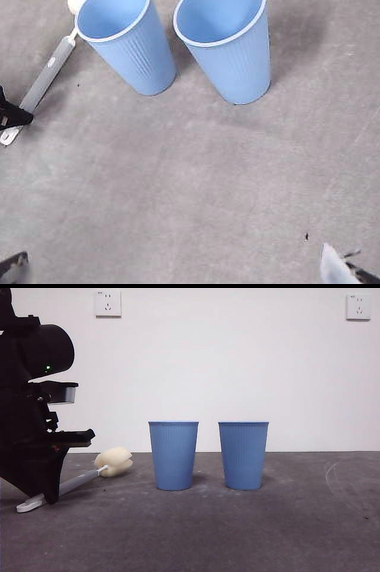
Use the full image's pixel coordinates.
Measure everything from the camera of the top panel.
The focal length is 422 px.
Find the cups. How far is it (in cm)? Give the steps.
Location: (126, 36)
Endpoints: (95, 50), (162, 26)
Size in pixels = √((162 − 95)² + (50 − 26)²) = 71 px
Physical size ≈ 7.3 cm
Depth = focal length × physical size / size in pixels = 422 × 7.3 / 71 = 43.4 cm
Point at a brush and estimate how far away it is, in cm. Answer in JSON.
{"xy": [48, 76], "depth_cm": 56.3}
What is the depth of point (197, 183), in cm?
42.5
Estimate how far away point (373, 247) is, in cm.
34.3
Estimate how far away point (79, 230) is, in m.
0.453
